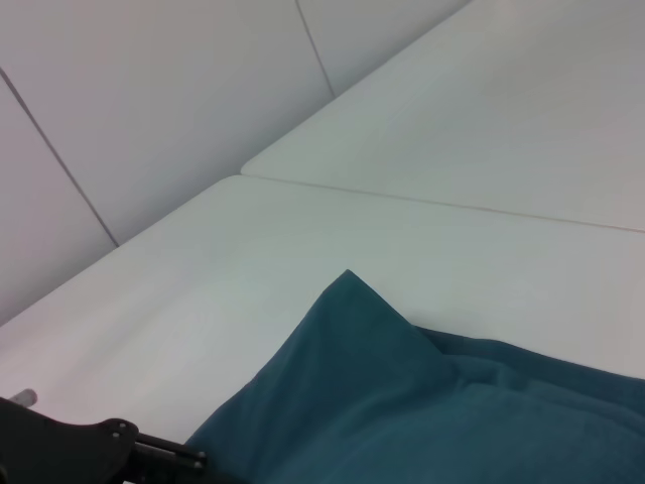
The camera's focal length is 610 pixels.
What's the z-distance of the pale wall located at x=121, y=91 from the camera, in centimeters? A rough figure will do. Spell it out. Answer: Seventy-five centimetres.
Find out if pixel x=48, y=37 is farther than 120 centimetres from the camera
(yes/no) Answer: No.
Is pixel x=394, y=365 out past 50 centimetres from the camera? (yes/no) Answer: No.
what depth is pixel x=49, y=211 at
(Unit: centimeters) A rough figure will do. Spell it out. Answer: Seventy-four centimetres.
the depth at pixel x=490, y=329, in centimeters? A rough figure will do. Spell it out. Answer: Thirty-seven centimetres.
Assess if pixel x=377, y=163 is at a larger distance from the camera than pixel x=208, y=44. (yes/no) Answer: No.
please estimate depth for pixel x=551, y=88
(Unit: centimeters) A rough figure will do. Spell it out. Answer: Sixty-two centimetres.
